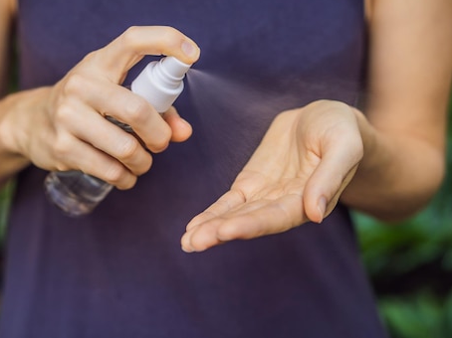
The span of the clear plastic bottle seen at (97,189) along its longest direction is 14.8 centimeters.
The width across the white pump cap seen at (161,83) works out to 2.9 centimeters.
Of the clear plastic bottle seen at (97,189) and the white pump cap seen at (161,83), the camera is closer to the white pump cap.
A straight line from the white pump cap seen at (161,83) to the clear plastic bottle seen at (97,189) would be 17.0 centimeters long.
